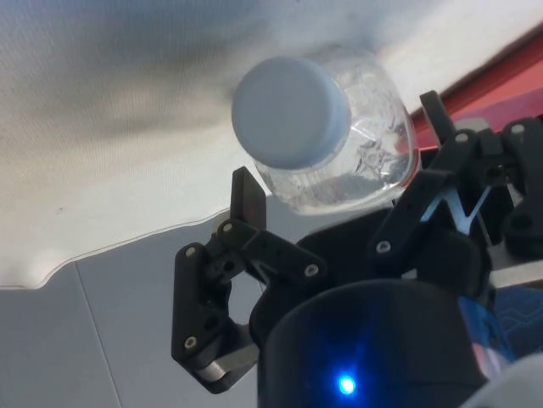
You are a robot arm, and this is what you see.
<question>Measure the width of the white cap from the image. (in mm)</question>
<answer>31 millimeters</answer>
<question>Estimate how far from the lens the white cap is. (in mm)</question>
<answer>143 millimeters</answer>
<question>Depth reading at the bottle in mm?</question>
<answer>143 millimeters</answer>
